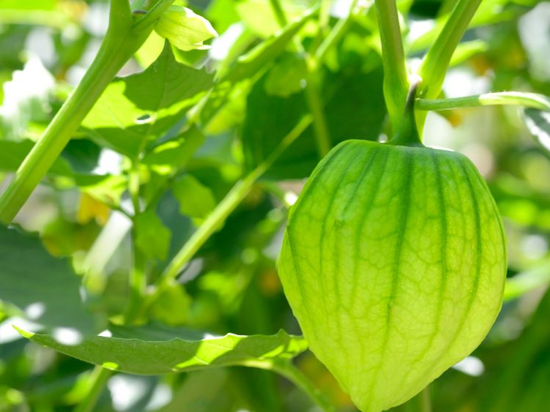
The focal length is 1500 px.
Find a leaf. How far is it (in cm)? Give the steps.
Pixel: (172, 349)
Edge pixels: (19, 331), (304, 349)
Size in the image = sqrt((304 - 19)**2 + (349 - 331)**2) = 286 px
True size ~ 6.2 cm
Distance from the camera = focal length * true size / size in the image = 1500 * 6.2 / 286 = 32.5 cm
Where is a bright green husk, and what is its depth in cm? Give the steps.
Pixel: (392, 267)
Edge pixels: (384, 409), (400, 145)
Size in the image = sqrt((400 - 384)**2 + (409 - 145)**2) = 264 px
True size ~ 5.4 cm
Distance from the camera = focal length * true size / size in the image = 1500 * 5.4 / 264 = 30.7 cm
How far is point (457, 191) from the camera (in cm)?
30.2
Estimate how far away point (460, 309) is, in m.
0.302
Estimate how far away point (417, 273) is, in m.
0.298
